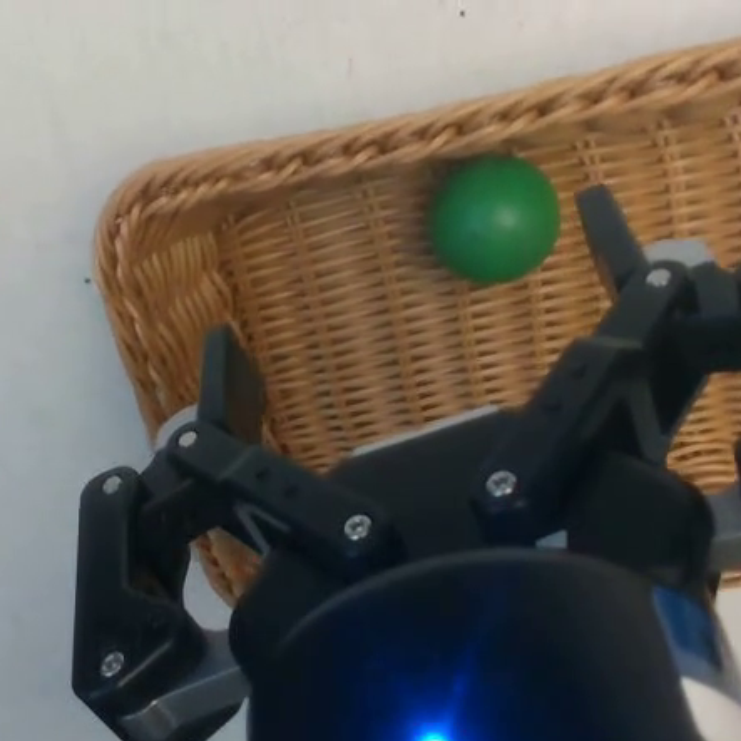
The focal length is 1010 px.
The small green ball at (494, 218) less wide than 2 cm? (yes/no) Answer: No.
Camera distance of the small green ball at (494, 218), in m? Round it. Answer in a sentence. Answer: In camera coordinates, the small green ball at (494, 218) has a depth of 0.34 m.
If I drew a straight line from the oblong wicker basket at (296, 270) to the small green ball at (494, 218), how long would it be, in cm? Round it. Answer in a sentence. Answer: The 3D distance between the oblong wicker basket at (296, 270) and the small green ball at (494, 218) comes to 8 cm.
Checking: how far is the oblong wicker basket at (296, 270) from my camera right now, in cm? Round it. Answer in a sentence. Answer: The camera is separated from the oblong wicker basket at (296, 270) by 38 cm.
